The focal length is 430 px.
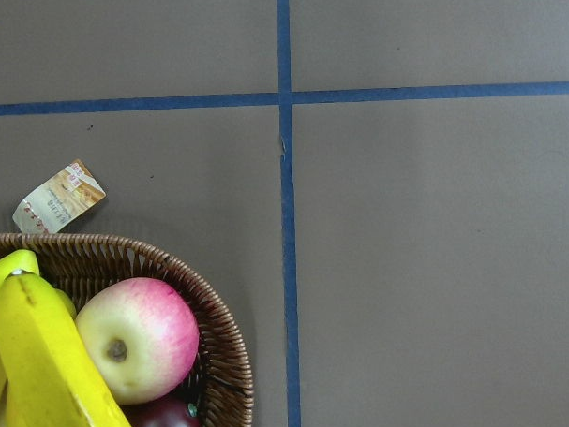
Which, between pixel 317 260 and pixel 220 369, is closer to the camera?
pixel 220 369

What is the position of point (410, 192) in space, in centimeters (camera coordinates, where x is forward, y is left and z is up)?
(34.4, -10.0, 1.7)

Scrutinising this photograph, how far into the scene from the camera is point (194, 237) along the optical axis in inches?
13.74

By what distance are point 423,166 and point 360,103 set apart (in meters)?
0.071

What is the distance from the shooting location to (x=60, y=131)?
0.356m

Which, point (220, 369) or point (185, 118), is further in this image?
point (185, 118)

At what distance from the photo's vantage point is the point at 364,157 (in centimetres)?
34.6

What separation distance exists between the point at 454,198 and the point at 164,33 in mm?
270

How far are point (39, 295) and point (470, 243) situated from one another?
305 mm

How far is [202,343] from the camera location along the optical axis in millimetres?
334

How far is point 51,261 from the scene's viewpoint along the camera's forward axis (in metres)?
0.329

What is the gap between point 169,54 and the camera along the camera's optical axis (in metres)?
0.355

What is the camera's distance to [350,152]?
1.137 ft

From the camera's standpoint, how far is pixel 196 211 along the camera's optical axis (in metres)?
0.350

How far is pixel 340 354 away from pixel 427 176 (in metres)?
0.158

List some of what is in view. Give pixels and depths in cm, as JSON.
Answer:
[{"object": "pink apple", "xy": [139, 336], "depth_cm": 26.6}]

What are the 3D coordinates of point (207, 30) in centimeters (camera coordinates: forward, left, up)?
(35.4, 6.3, 15.0)
